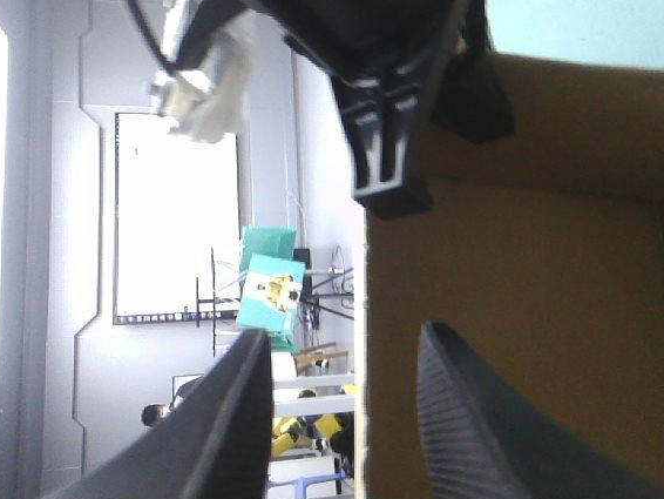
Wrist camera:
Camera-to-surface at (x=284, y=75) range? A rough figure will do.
5.8 metres.
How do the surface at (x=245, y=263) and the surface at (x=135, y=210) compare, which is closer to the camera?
The surface at (x=245, y=263).
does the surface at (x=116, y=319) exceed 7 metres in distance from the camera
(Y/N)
N.
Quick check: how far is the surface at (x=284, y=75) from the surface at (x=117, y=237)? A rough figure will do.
2.2 metres.
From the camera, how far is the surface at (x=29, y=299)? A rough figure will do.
5.0 metres.
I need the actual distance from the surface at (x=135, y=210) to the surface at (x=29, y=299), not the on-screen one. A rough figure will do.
1.1 metres.
